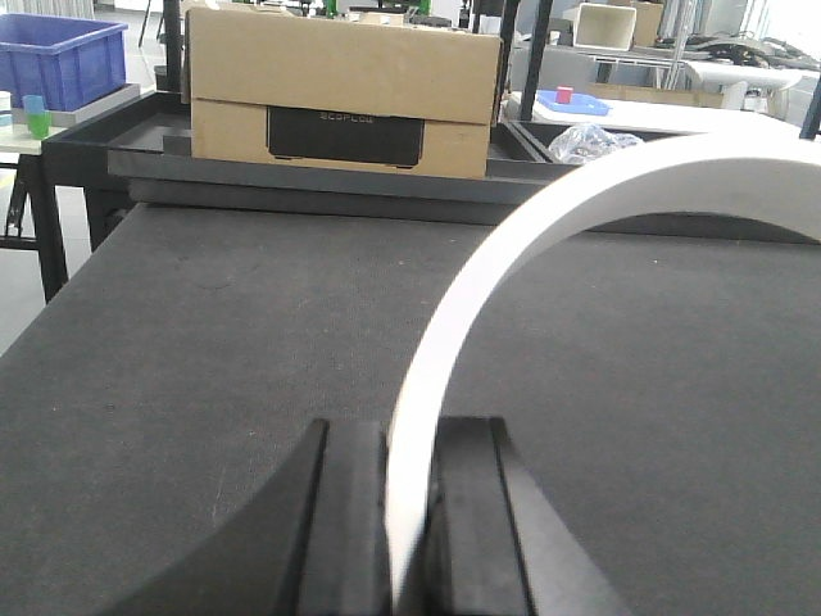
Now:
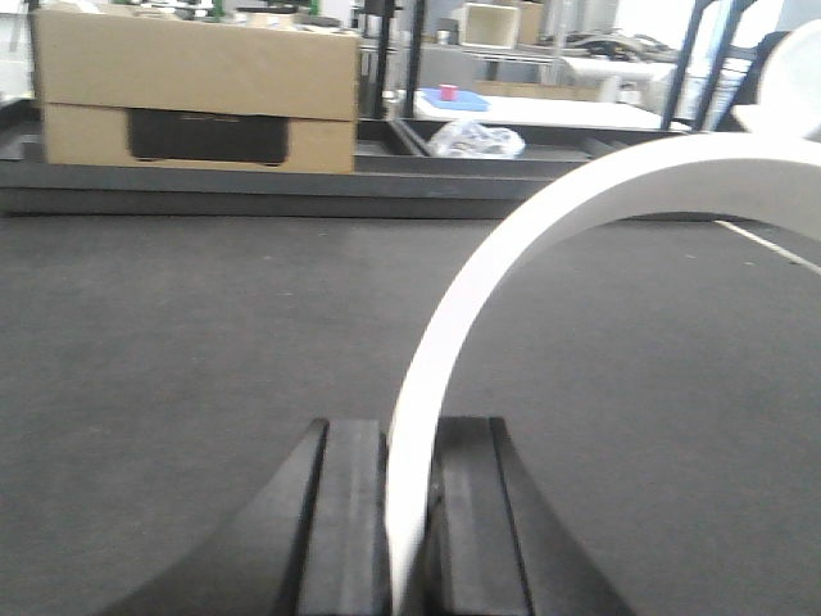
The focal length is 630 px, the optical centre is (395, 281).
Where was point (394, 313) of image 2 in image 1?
[535, 329]
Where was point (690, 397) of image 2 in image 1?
out of view
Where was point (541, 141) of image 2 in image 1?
hidden
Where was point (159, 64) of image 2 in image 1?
[303, 63]
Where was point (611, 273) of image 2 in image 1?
[770, 300]
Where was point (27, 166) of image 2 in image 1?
[169, 158]
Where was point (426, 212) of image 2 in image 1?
hidden
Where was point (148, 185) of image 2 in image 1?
[283, 183]
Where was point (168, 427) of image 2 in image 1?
hidden
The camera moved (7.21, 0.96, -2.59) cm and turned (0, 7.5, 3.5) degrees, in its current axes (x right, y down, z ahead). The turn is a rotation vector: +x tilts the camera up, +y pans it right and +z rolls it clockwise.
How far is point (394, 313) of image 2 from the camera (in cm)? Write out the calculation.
In image 1: (535, 329)
Lens distortion: small
Corrected for the turn = (535, 329) rotated by (0, -7.5, -3.5) degrees = (453, 322)
Parallax in x = 453 - 394 = 59 px
Pixels from centre = 453 - 395 = 58 px
Depth = (focal length * move right - pixels from centre * move ahead) / parallax = (630 * 7.21 - 58 * (-2.59)) / 59 = (4542.3 - (-150.22)) / 59 = 4692.52 / 59 = 79.5 cm
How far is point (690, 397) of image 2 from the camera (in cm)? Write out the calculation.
In image 1: out of view, so can't triangulate
Depth: about 68.3 cm
